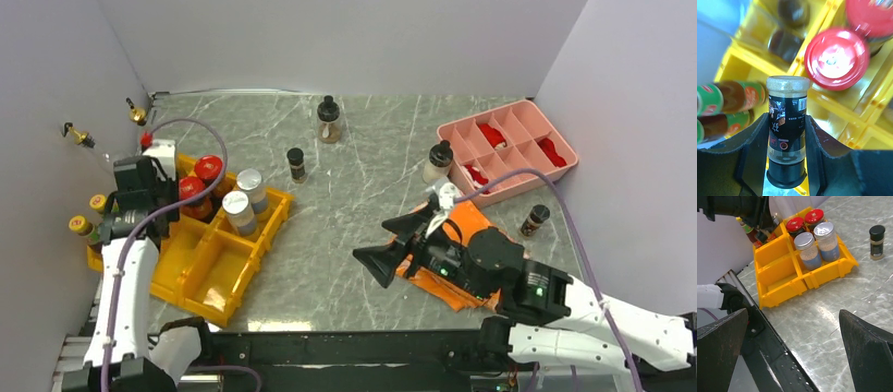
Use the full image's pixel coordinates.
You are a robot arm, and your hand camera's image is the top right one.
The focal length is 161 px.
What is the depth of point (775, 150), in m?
0.14
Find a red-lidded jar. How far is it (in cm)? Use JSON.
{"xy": [836, 58], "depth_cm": 16.3}
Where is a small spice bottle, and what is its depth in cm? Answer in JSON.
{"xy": [787, 137], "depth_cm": 13.8}
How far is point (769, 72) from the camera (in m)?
0.24
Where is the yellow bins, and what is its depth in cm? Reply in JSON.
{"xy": [836, 109], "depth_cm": 21.9}
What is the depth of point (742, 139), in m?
0.09
